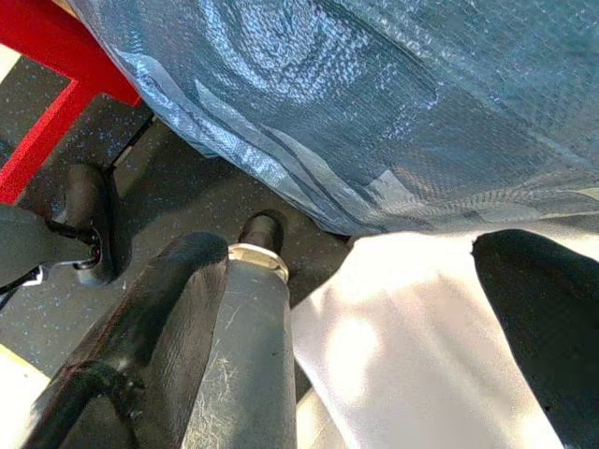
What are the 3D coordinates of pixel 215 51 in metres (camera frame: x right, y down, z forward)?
(-0.041, -0.081, 0.182)

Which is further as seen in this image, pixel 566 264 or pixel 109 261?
pixel 109 261

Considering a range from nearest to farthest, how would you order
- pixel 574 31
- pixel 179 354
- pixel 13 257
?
pixel 179 354, pixel 574 31, pixel 13 257

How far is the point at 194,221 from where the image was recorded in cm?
61.8

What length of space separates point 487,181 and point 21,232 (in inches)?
17.65

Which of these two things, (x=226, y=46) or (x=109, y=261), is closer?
(x=226, y=46)

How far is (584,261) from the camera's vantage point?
0.073m

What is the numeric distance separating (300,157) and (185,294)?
0.193 metres

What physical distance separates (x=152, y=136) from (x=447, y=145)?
1.807 ft

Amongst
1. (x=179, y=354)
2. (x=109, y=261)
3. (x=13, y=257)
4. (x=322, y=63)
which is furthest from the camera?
(x=109, y=261)

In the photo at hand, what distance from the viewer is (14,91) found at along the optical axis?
2.035ft

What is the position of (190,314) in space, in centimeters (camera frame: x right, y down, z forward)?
(-2.1, 1.8, 7.2)

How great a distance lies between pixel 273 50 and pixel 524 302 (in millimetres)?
130

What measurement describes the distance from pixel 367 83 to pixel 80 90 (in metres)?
0.460

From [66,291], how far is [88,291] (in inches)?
1.45

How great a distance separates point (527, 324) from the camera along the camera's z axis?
80 millimetres

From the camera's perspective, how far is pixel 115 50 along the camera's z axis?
27.6 centimetres

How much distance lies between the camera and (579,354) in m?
0.067

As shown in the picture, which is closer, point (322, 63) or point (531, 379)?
point (531, 379)

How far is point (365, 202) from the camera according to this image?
0.256 metres

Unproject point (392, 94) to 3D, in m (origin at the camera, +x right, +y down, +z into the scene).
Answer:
(0.035, -0.048, 0.143)

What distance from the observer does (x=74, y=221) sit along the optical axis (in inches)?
22.63

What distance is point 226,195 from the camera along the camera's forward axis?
613 mm
